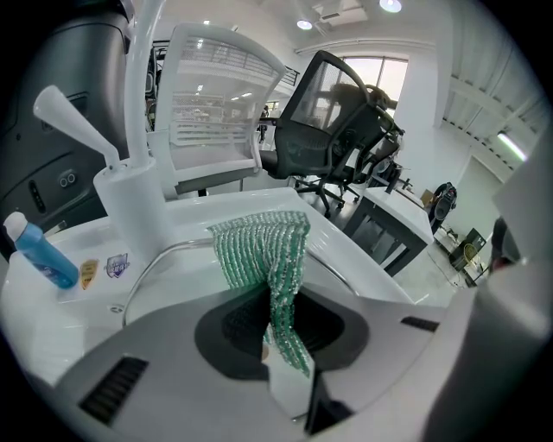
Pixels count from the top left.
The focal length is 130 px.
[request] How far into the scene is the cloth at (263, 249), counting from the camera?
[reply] About 0.090 m.
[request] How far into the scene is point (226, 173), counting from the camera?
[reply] About 0.508 m.
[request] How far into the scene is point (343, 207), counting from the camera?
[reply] About 1.465 m.
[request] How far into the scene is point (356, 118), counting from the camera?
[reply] About 0.653 m.
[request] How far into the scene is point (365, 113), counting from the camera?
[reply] About 0.630 m.
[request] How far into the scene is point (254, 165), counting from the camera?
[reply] About 0.632 m.
